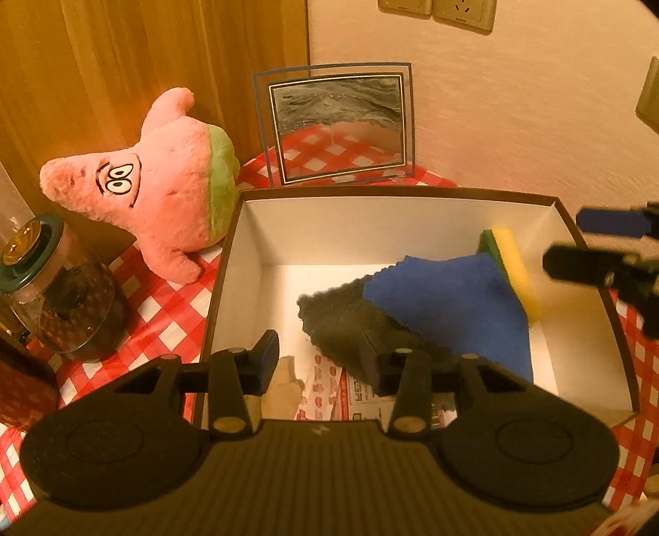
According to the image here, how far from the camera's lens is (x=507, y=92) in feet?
0.987

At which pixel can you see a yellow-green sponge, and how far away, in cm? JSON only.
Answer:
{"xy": [511, 264], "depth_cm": 26.2}

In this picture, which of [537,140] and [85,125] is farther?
[537,140]

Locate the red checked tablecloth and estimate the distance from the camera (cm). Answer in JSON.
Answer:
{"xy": [164, 305], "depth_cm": 33.1}

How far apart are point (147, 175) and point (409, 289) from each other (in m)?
0.288

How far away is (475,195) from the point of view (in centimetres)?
26.8

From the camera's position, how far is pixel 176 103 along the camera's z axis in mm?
303

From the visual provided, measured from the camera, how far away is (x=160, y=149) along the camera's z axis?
27.8 cm

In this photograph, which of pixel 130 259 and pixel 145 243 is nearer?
pixel 145 243

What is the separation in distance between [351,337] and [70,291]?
280 millimetres

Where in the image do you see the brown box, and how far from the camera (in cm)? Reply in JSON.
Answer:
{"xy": [370, 193], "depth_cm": 27.2}

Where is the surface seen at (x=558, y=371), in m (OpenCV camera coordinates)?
(0.260, 0.119, 0.246)

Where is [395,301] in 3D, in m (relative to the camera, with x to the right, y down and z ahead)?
(0.071, 0.037, 0.285)

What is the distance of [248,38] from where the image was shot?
35.2cm

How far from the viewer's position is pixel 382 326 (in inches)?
10.91

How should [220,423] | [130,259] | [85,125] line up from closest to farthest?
[220,423]
[85,125]
[130,259]

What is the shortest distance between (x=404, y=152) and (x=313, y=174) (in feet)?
0.448

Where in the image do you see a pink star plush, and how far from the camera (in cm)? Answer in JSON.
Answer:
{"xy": [161, 193], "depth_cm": 27.6}

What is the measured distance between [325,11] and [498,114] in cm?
31.6

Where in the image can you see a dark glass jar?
(61,297)

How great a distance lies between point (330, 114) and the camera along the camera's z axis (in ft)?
1.215

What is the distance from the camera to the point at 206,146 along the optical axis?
304mm
